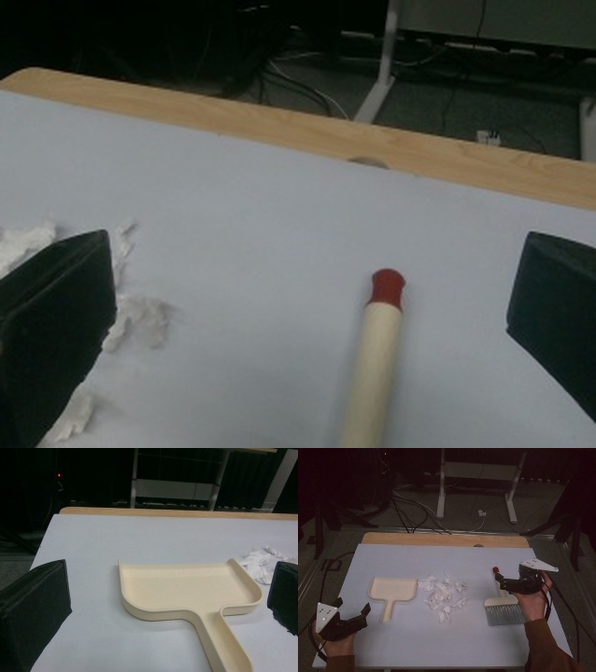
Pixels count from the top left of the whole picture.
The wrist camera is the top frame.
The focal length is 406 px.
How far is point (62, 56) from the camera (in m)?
1.381
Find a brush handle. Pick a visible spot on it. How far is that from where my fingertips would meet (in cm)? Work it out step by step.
Where the fingertips would meet: pixel (301, 248), depth ≈ 11.2 cm
Brush handle: pixel (375, 365), depth ≈ 22.8 cm
Ahead = object depth - fingertip depth = 22.8 - 11.2 = 11.6 cm
Right of the fingertips ≈ 5.1 cm
Down from the fingertips ≈ 7.3 cm
Distance = √(ahead² + right² + down²) = √(11.6² + 5.1² + 7.3²) = 14.6 cm
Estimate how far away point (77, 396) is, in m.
0.237
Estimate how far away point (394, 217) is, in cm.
32.6
